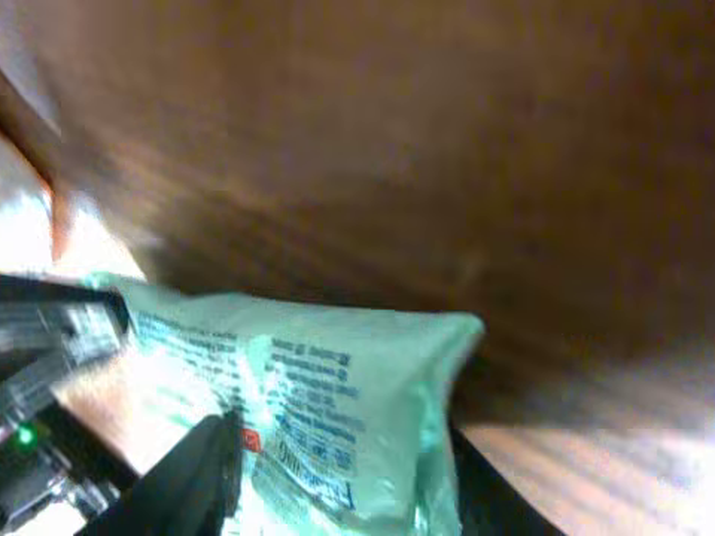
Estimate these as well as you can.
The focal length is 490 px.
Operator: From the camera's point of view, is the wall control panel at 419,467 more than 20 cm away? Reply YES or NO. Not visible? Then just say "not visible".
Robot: not visible
Operator: What's the z-distance of the spot at 531,210 from the camera? Use cm.
Robot: 6.4 cm
Operator: Range to the spot at 428,283? Use cm.
Robot: 8.1 cm
Operator: is the camera less than 10 cm away from the packet at 323,395
Reply YES or NO. Not visible? Then just say "not visible".
Robot: YES
